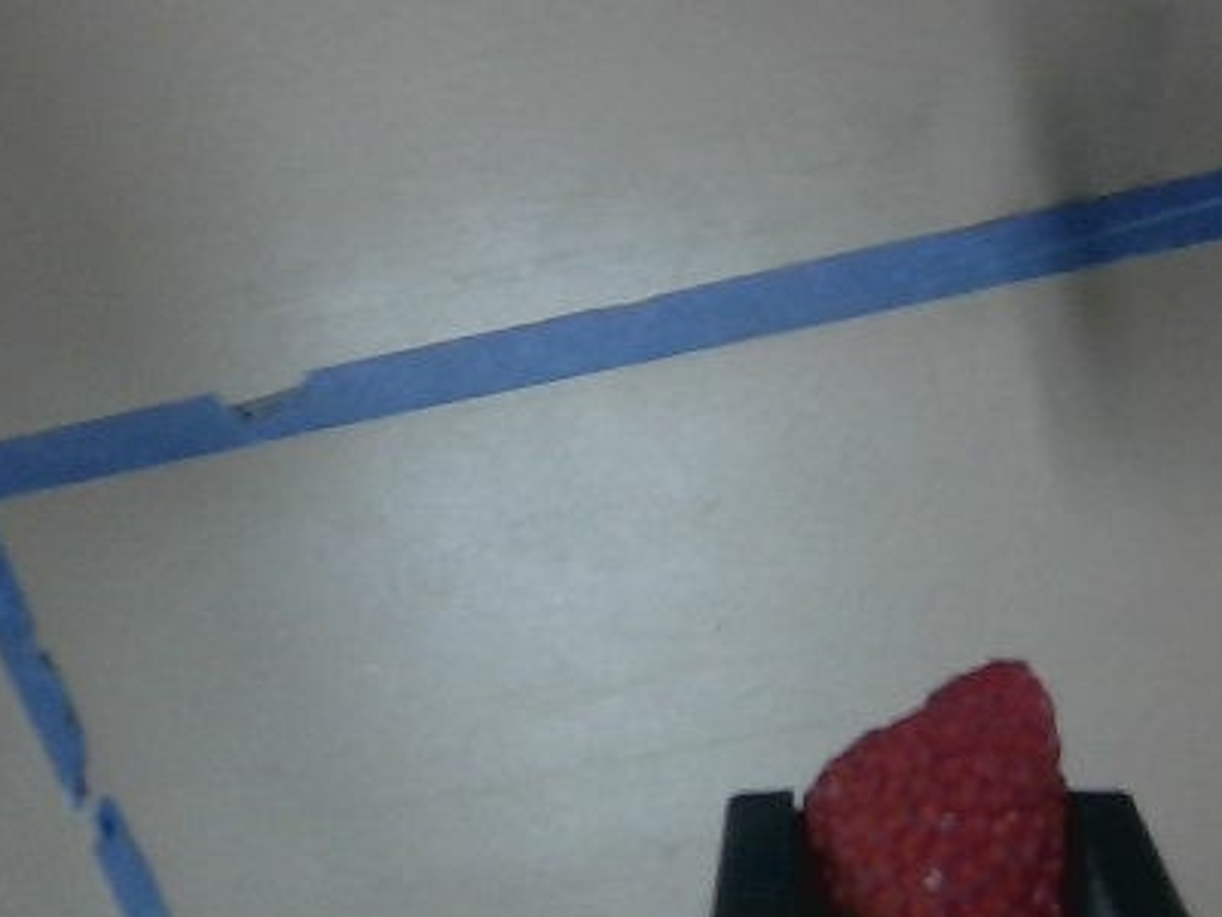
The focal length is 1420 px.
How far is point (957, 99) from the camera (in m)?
0.201
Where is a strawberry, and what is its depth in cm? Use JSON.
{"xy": [936, 823], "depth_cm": 13.6}
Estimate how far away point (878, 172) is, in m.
0.206
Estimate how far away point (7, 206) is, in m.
0.222
